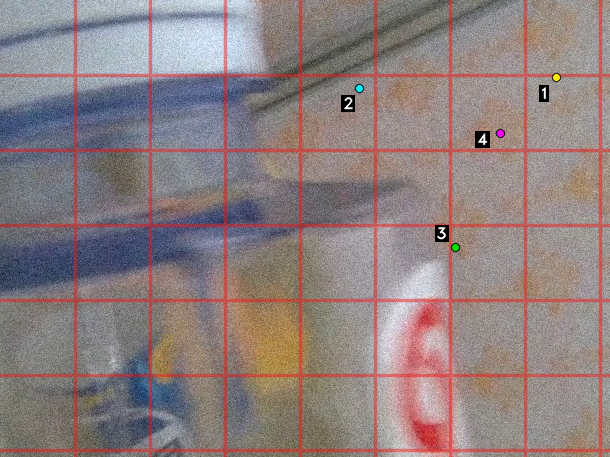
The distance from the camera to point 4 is 69 cm.
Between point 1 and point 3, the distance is 17 cm.
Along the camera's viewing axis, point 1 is 68 cm out.
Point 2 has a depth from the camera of 76 cm.
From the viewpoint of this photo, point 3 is 70 cm away.
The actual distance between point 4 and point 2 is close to 15 cm.
